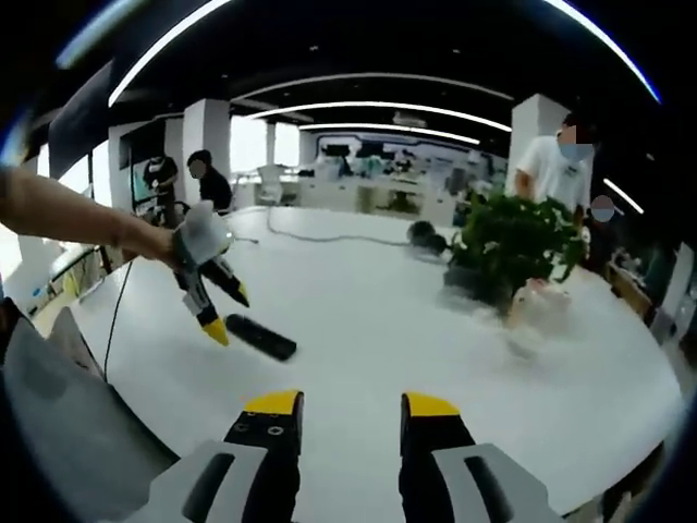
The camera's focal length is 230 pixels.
1. the depth at the remote at 261,337? Tell me briefly.
Roughly 1.1 feet.
2. Quick check: how far is the spot at pixel 306,123 from the remote at 261,337? Answer in a sentence.
I'd say 20.0 feet.
3. Would you say the spot at pixel 306,123 lies more than 10 feet from where the camera is?
Yep.
4. Depth to the spot at pixel 243,144, please. Tell me briefly.
Roughly 13.3 feet from the viewpoint.
5. distance camera the spot at pixel 178,186
Tell me briefly.
9.7 feet from the camera.
